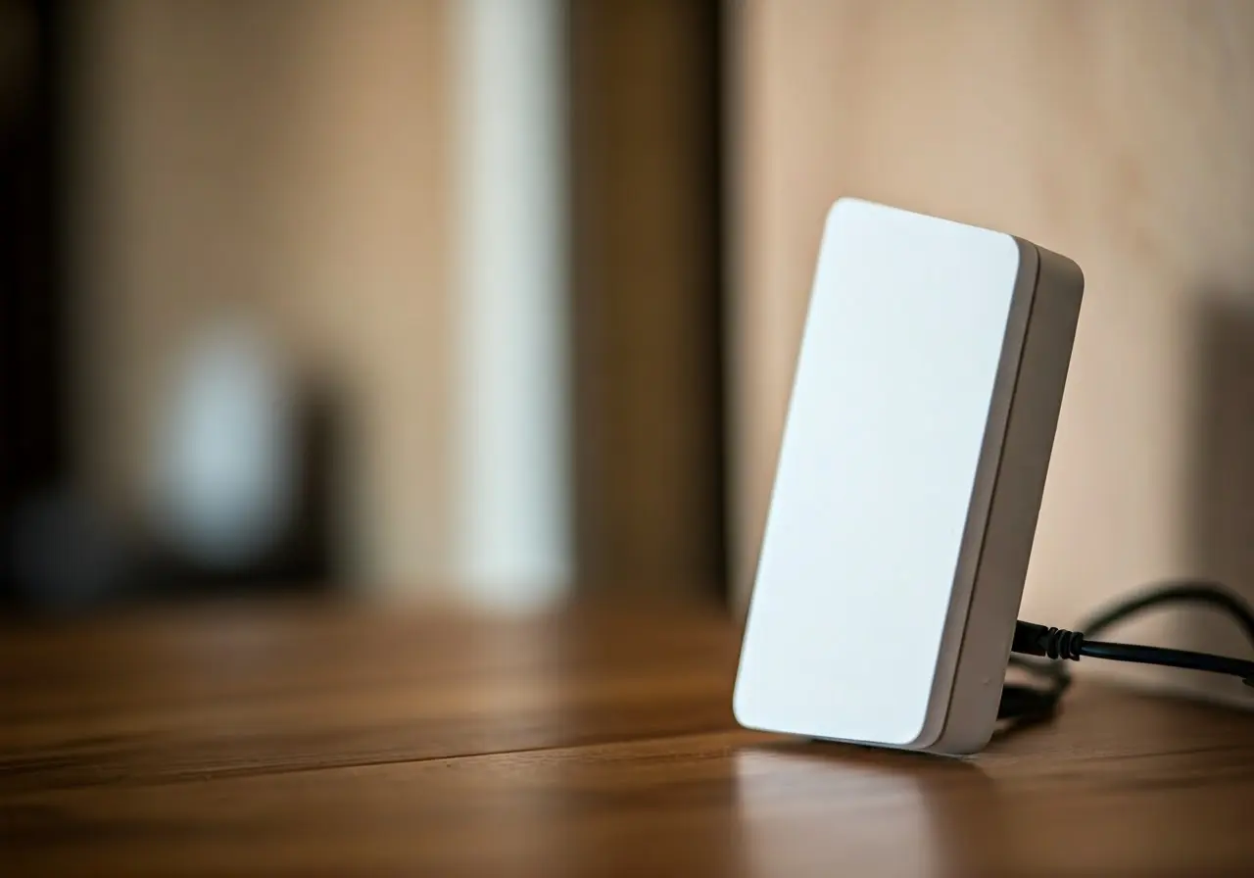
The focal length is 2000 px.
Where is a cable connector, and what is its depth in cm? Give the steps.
Position in the image: (1046, 641)
Edge pixels: (1015, 637), (1083, 646)
Span in pixels = √((1083 - 1015)² + (646 - 637)²) = 69 px
Real span ≈ 1.4 cm
Distance = focal length · real span / span in pixels = 2000 · 1.4 / 69 = 40.6 cm
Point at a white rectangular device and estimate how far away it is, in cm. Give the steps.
Position in the image: (907, 480)
Edge pixels: (854, 740), (959, 224)
Span in pixels = √((959 - 854)² + (740 - 224)²) = 527 px
Real span ≈ 10.4 cm
Distance = focal length · real span / span in pixels = 2000 · 10.4 / 527 = 39.5 cm
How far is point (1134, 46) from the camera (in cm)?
48.1
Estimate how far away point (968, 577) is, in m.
0.385
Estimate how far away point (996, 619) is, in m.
0.393
